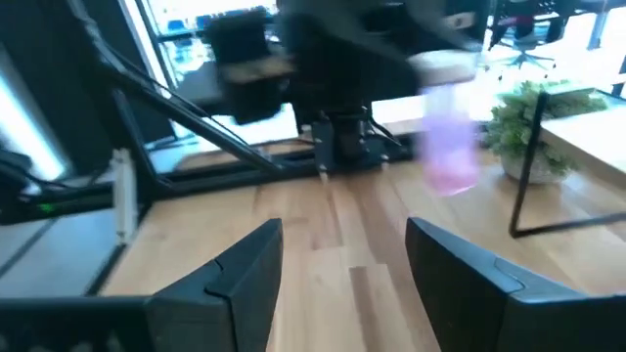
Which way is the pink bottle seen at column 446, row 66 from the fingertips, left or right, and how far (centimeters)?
5.2 centimeters to the right

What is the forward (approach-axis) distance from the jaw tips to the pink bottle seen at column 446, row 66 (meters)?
0.069 meters

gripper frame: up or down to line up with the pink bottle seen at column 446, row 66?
up

